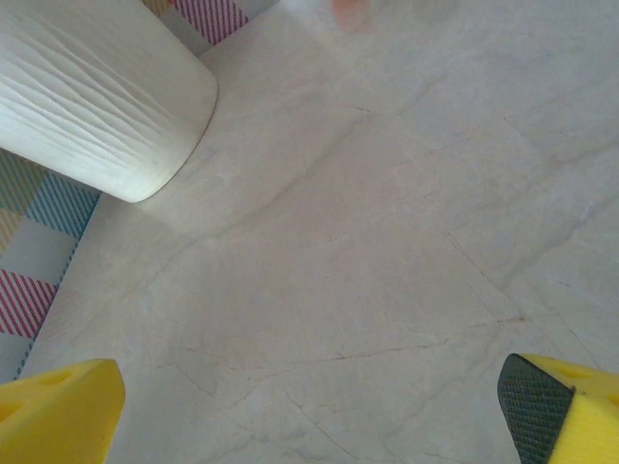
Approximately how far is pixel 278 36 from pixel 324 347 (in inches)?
15.27

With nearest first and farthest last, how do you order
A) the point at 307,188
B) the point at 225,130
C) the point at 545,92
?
1. the point at 545,92
2. the point at 307,188
3. the point at 225,130

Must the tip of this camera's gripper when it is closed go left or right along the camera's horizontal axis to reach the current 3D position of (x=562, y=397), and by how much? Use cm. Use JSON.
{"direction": "right", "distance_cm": 4.7}

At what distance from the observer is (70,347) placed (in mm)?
459

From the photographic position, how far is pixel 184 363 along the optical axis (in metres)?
0.307

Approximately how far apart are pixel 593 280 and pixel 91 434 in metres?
0.186

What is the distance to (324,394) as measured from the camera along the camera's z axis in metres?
0.216

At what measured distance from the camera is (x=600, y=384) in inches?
2.84

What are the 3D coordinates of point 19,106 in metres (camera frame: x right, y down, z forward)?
(-0.275, -0.122, 0.363)

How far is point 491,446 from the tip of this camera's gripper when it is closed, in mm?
113

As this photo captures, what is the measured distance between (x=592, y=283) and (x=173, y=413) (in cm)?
28.3

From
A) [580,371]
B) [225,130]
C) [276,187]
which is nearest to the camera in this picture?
[580,371]

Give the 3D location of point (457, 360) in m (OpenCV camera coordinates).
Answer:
(0.072, 0.060, 0.179)

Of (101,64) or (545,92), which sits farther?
(101,64)

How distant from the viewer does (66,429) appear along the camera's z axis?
7.3 centimetres

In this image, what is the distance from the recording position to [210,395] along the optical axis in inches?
10.75

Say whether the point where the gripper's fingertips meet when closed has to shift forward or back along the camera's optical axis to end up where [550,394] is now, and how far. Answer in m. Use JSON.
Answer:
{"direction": "back", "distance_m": 0.018}

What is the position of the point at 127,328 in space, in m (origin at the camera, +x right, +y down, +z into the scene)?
(-0.184, 0.098, 0.391)

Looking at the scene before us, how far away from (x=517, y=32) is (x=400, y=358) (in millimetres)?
214

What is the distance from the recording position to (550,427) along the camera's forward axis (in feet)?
0.246

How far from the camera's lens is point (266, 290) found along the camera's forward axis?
0.926ft

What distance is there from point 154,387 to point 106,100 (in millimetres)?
290

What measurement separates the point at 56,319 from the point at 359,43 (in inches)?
20.71

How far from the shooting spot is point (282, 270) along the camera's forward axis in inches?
11.06

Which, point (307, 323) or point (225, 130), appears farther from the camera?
point (225, 130)

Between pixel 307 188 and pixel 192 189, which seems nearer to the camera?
pixel 307 188

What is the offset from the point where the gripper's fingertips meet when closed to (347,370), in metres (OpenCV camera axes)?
(0.023, 0.042, 0.121)
